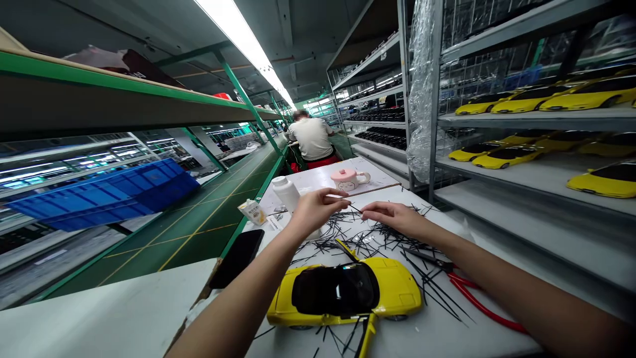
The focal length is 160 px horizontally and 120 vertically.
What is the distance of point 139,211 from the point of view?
37.24 inches

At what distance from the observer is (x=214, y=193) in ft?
3.569

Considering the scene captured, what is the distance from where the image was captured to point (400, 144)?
139.6cm

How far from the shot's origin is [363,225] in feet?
1.377

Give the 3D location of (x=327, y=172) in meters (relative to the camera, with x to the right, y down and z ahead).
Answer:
(0.017, -0.045, 0.887)

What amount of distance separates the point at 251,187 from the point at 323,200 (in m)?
0.889

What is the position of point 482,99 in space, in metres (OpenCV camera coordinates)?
(0.594, -0.396, 0.594)

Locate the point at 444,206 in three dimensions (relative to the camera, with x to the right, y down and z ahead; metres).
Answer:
(0.719, 0.218, 0.941)

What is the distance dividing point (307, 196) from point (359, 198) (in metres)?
0.334

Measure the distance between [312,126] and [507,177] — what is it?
145.2cm

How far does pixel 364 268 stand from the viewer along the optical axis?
0.907ft

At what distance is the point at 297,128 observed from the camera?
162.5 centimetres

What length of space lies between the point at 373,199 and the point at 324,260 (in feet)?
0.946

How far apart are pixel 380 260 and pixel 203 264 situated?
0.460 m

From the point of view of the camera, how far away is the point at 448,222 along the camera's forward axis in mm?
984

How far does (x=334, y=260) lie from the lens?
34.5 cm

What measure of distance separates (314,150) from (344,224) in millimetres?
1416

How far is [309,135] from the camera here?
1613 millimetres
